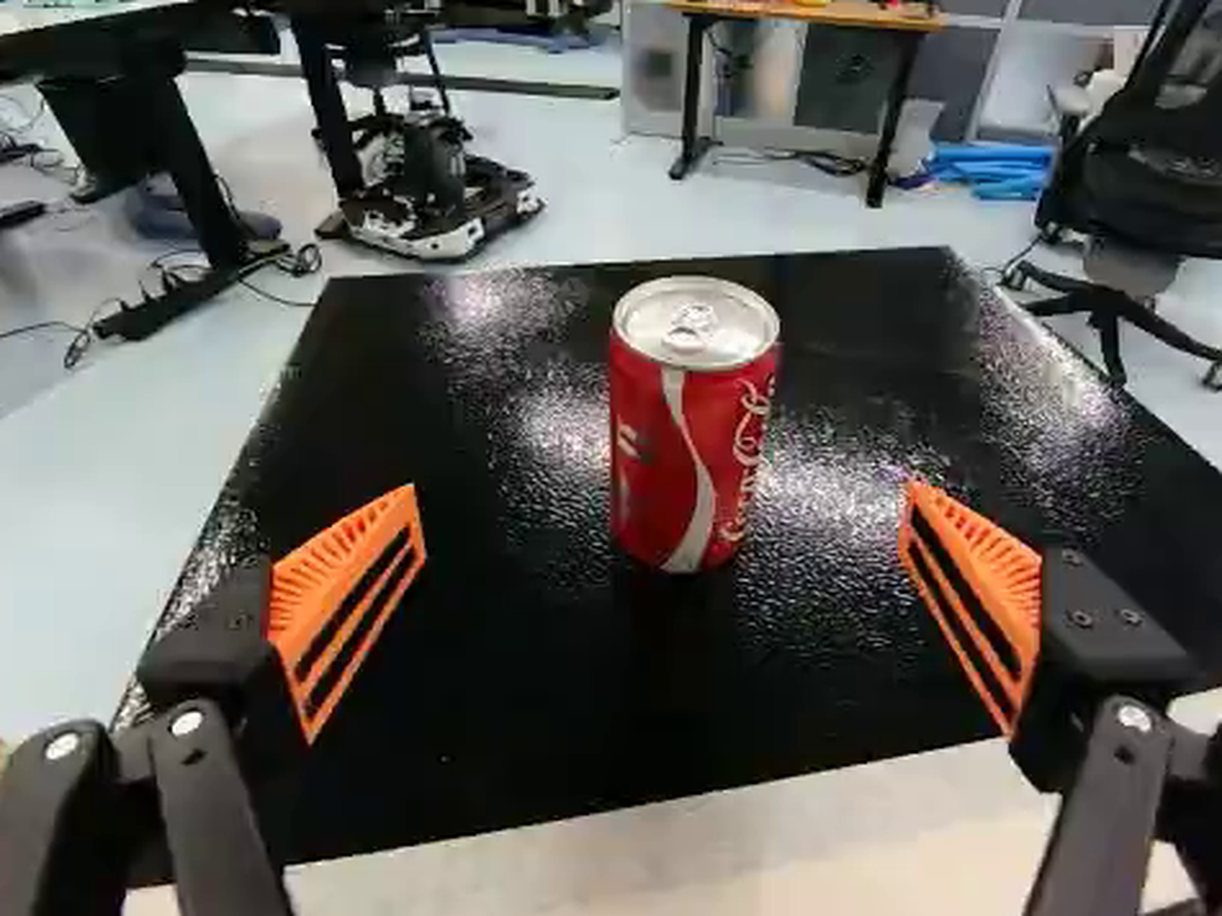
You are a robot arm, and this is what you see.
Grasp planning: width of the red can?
The physical width of the red can comes out to 5.3 cm.
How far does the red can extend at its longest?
Tip to tip, the red can measures about 11.5 cm.
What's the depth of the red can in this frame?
From the viewpoint of this photo, the red can is 20.1 cm away.
